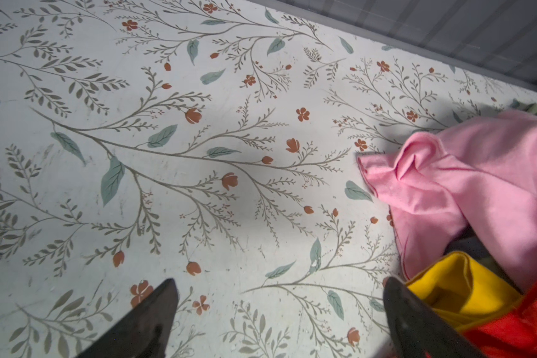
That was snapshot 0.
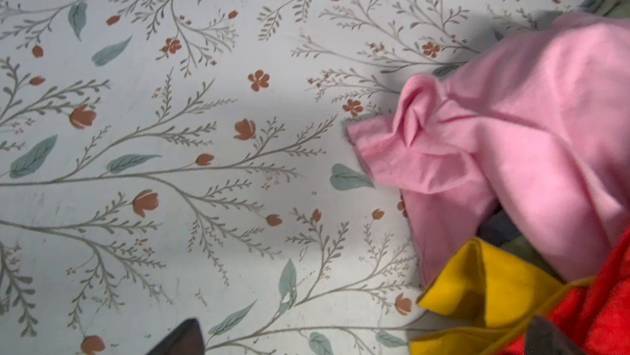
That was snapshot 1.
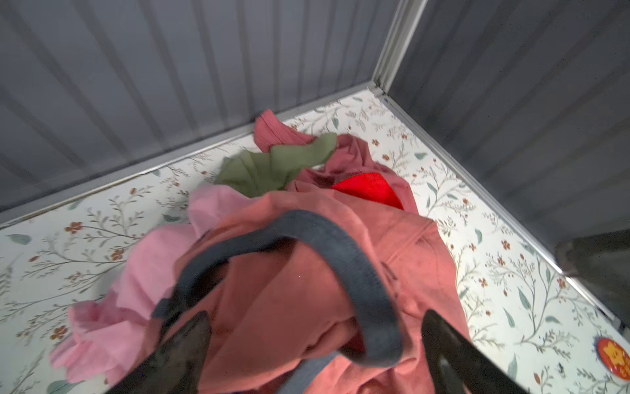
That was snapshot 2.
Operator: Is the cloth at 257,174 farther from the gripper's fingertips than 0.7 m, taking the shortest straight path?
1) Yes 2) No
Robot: 2)
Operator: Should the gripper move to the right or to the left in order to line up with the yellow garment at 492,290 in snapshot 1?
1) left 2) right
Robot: 2)
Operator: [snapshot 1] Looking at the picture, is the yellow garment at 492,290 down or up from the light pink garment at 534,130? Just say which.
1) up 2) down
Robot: 2)
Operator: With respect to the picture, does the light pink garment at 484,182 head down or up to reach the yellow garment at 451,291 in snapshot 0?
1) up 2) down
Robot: 2)
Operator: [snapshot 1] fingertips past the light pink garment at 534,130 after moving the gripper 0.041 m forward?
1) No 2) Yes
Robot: 1)
